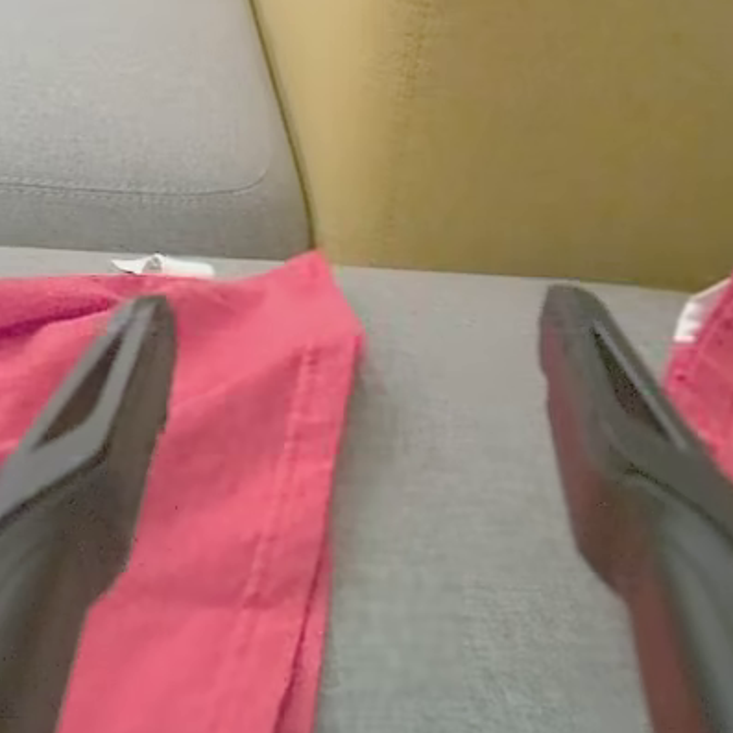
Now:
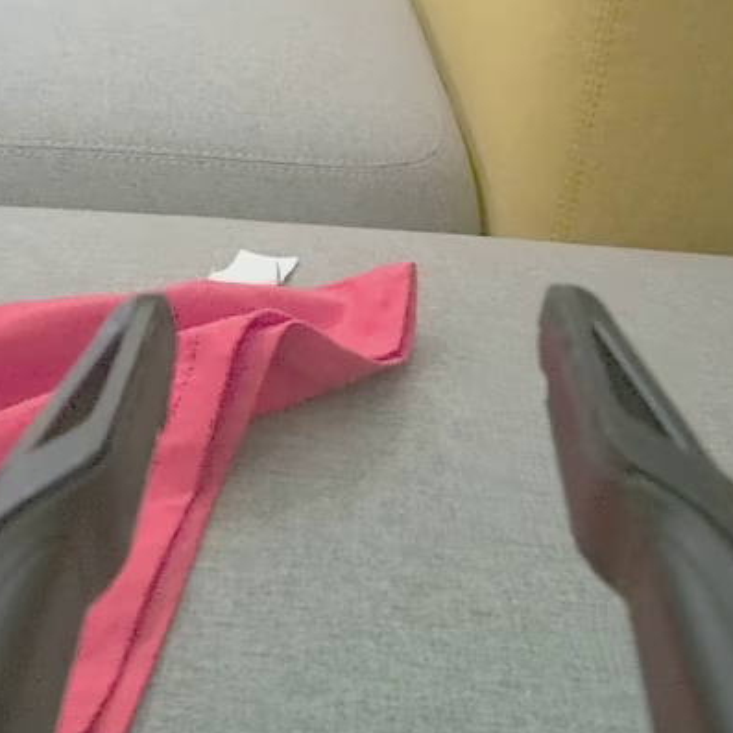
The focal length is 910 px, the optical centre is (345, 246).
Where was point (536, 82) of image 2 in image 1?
[352, 112]
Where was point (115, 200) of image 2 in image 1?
out of view
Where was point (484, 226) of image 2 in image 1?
[312, 251]
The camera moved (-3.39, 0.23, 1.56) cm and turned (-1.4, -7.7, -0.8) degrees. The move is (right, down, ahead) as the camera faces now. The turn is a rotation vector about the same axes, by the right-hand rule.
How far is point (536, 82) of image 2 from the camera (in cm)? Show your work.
Same point in image 1: (352, 112)
Lens distortion: small
With the camera's turn undone = (352, 112) rotated by (1.4, 7.7, 0.8) degrees = (478, 89)
Shift in x = 478 - 536 = -58 px
Pixels from centre = 478 - 345 = 133 px
Depth = (focal length * move right - pixels from centre * move ahead) / shift = (910 * (-3.39) - 133 * 1.56) / (-58) = (-3084.9 - 207.48) / (-58) = -3292.38 / (-58) = 56.8 cm
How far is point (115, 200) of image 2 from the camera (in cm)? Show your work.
Same point in image 1: out of view, so can't triangulate
Estimated depth: about 57.4 cm
